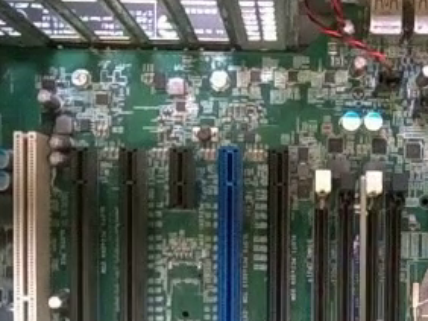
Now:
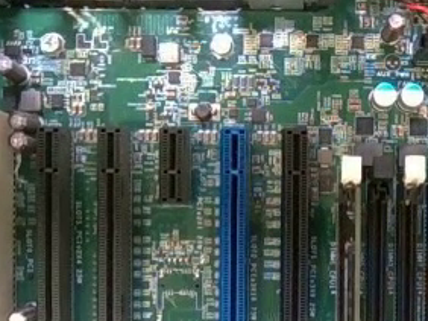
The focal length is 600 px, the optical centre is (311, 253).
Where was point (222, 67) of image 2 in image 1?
[219, 98]
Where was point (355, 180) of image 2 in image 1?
[327, 189]
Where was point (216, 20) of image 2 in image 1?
[214, 59]
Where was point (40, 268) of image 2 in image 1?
[72, 261]
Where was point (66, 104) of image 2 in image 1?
[92, 127]
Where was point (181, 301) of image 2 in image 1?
[186, 288]
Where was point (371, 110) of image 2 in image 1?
[340, 132]
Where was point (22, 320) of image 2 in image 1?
[58, 302]
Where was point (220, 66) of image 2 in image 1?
[218, 96]
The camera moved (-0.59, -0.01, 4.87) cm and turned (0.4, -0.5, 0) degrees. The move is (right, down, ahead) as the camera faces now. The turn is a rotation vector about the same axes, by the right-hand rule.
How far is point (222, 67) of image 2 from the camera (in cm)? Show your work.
In image 1: (219, 98)
Lens distortion: small
Without the rotation = (219, 98) rotated by (-0.4, 0.5, 0) degrees = (225, 103)
Parallax in y = 103 - 67 = 36 px
Pixels from centre = 103 - 253 = -150 px
Depth = (focal length * move down - pixels from centre * move ahead) / parallax = (600 * (-0.01) - (-150) * 4.87) / 36 = (-6 - (-730.5)) / 36 = 724.5 / 36 = 20.1 cm
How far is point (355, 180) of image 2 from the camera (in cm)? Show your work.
In image 1: (327, 189)
Lens distortion: small
Without the rotation = (327, 189) rotated by (-0.4, 0.5, 0) degrees = (332, 193)
Parallax in x = 332 - 355 = -23 px
Pixels from centre = 332 - 311 = 21 px
Depth = (focal length * move right - pixels from centre * move ahead) / parallax = (600 * (-0.59) - 21 * 4.87) / (-23) = (-354 - 102.27) / (-23) = -456.27 / (-23) = 19.8 cm
